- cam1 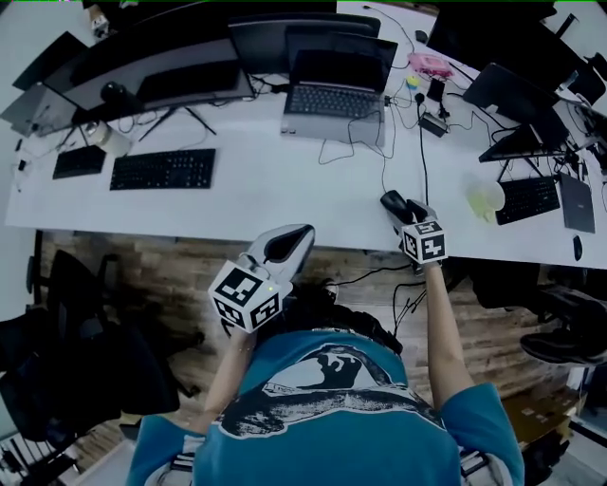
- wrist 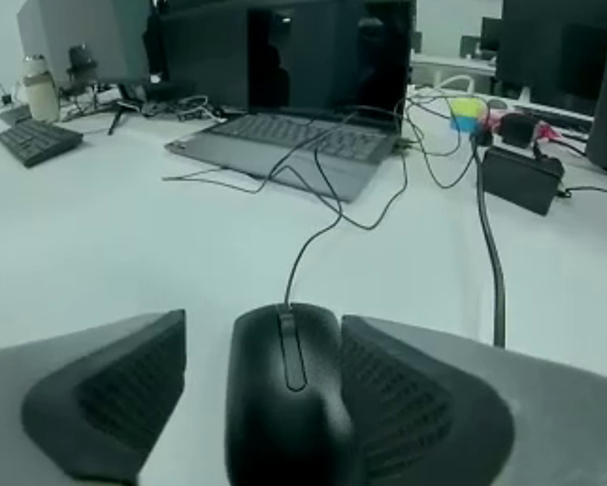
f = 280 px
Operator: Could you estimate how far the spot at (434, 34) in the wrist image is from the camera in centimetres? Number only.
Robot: 231.3
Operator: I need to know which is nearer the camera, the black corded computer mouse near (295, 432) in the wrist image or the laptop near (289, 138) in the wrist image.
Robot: black corded computer mouse
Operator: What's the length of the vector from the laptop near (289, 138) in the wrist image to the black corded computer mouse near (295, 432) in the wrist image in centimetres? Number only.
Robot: 37.6
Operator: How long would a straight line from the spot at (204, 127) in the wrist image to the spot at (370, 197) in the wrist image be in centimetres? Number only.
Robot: 37.4
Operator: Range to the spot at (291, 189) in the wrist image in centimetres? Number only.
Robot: 30.3
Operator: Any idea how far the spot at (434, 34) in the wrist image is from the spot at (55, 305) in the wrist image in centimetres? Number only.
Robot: 337.1
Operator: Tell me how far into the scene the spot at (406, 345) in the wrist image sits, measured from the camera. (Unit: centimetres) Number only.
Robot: 7.7
